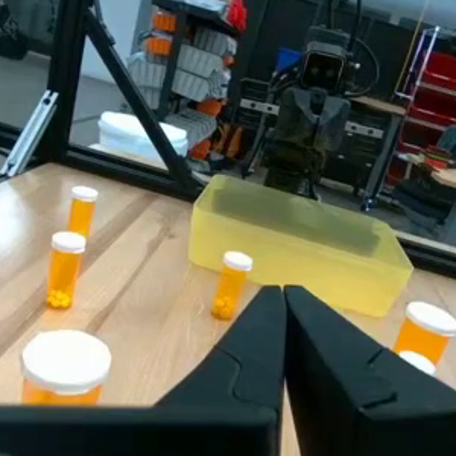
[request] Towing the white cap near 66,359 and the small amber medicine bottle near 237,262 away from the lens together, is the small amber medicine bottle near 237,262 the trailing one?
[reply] No.
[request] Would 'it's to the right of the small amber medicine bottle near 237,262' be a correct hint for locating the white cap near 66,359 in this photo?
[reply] No.
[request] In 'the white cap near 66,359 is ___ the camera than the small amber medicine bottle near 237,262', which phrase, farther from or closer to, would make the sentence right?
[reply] Closer to.
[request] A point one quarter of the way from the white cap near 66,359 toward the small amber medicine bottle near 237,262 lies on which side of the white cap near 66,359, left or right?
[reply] Right.
